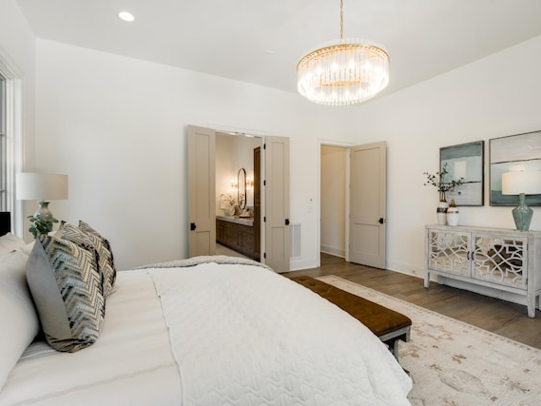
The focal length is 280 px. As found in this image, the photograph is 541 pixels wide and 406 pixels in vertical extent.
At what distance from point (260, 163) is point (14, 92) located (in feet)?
10.5

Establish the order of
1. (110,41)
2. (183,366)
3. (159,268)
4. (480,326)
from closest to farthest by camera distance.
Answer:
1. (183,366)
2. (159,268)
3. (480,326)
4. (110,41)

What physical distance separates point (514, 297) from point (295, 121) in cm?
395

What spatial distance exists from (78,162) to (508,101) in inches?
212

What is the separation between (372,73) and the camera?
7.40 ft

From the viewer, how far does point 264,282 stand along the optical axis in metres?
1.72

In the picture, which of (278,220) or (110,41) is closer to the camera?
(110,41)

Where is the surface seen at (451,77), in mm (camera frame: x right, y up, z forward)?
(2636, 1828, 3956)

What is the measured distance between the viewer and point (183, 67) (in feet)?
13.0

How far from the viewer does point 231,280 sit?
1.73m

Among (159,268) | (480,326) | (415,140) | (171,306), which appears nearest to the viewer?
(171,306)

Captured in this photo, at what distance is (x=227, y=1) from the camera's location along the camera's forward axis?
2.60m

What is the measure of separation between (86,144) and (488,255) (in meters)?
5.06

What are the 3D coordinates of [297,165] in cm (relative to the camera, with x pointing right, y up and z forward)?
(48, 66, 488)

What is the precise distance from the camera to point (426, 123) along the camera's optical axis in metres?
4.31

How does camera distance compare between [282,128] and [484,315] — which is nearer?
[484,315]

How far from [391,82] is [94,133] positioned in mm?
4339

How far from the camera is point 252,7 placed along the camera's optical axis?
105 inches

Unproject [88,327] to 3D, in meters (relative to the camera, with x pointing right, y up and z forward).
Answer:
(-0.72, -0.50, 1.12)

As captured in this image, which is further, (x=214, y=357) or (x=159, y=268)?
(x=159, y=268)

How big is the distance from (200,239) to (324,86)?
258 centimetres

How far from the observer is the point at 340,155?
239 inches

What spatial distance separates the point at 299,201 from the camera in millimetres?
4923
